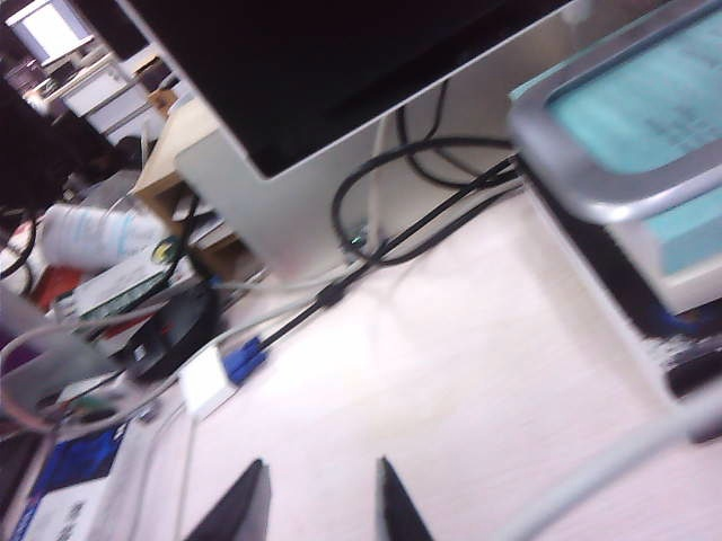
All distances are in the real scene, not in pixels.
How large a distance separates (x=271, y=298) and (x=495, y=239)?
0.226 m

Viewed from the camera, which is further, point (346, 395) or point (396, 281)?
point (396, 281)

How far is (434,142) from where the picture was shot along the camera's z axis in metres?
0.304

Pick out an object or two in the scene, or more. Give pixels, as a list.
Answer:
- blurred cable (609, 462)

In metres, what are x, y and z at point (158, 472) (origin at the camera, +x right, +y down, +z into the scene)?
(-0.172, 0.163, 0.417)

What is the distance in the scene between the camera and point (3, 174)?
0.508 m

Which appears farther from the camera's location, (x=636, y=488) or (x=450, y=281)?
(x=450, y=281)

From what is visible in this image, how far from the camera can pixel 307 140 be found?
0.232 meters

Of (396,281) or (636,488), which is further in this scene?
(396,281)

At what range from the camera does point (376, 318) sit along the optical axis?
0.412 meters

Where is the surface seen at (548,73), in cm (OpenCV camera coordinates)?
(11.4, -12.7, 33.0)

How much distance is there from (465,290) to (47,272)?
0.473m

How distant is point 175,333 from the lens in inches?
19.13

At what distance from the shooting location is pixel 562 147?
27.2 cm

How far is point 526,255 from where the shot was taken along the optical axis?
14.84 inches

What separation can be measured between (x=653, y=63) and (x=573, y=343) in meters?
0.165

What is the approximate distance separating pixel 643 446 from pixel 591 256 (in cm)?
10.0

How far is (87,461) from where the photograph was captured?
1.434ft
